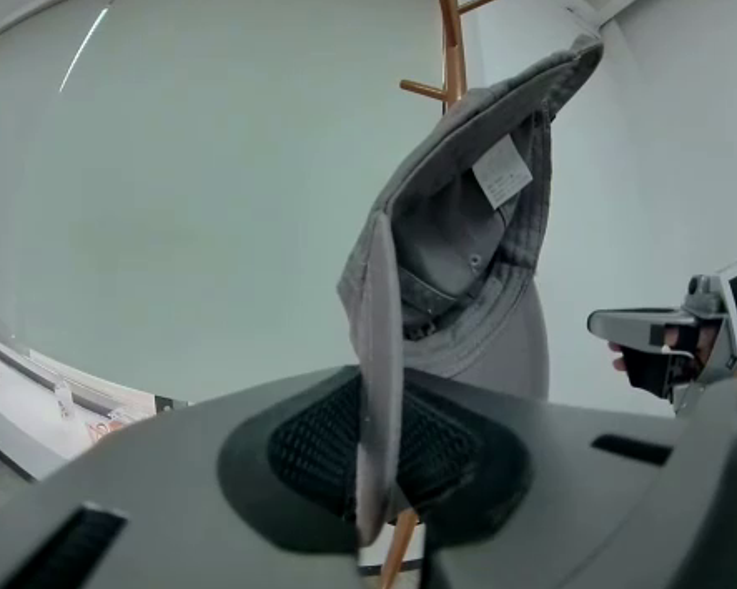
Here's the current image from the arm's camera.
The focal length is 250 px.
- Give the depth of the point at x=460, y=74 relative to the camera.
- 27.8 cm
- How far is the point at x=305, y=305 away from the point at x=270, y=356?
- 19.7 cm
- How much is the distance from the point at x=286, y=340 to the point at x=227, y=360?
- 20.3 cm
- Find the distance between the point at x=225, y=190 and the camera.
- 66.4 cm
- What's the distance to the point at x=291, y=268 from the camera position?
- 74.2 cm
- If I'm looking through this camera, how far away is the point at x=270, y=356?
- 75.7 cm
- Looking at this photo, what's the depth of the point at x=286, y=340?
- 76.4 cm
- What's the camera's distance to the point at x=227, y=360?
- 72.9 cm
